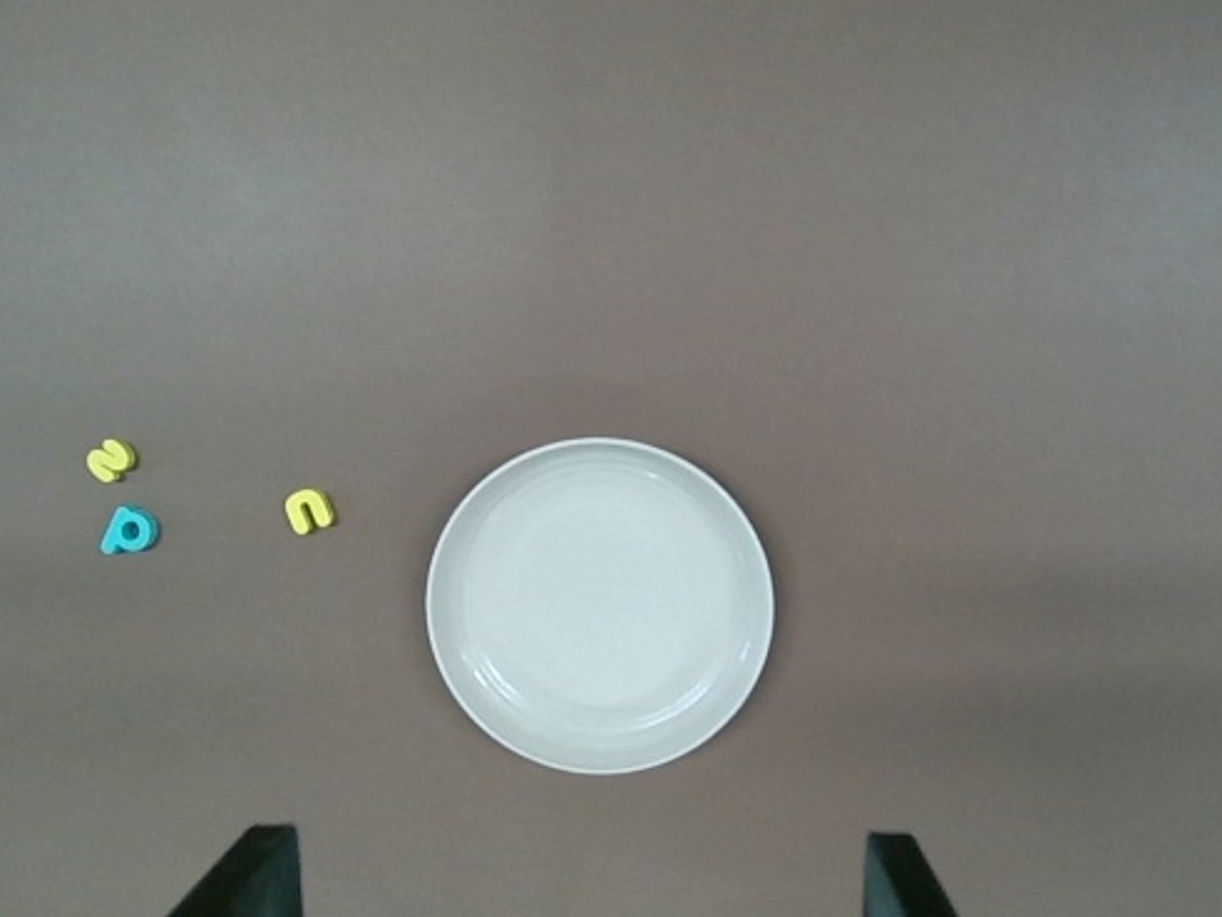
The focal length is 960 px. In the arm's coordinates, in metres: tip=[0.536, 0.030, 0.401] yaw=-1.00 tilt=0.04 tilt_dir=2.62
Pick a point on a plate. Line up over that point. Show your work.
Plate: at (602, 597)
Spot straight below the gripper: (653, 514)
Offset right in the picture ≈ -0.031 m
Offset up in the picture ≈ -0.049 m
Picture right, in the arm's axes = (cos(yaw), sin(yaw)) = (cos(-1.00), sin(-1.00)) = (0.540, -0.841)
Picture up, in the arm's axes = (-sin(yaw), cos(yaw)) = (0.841, 0.540)
Move = offset right × picture right + offset up × picture up = -0.031 × (0.540, -0.841) + (-0.049) × (0.841, 0.540) = (-0.058, 0.000) m
Goal = tip + move = (0.536, 0.030) + (-0.058, 0.000) = (0.478, 0.030) m
Length of the move = √((-0.058)² + 0.000²) = 0.058 m
Already lined up (within 0.02 m)? 0.058 ≥ 0.02, so no
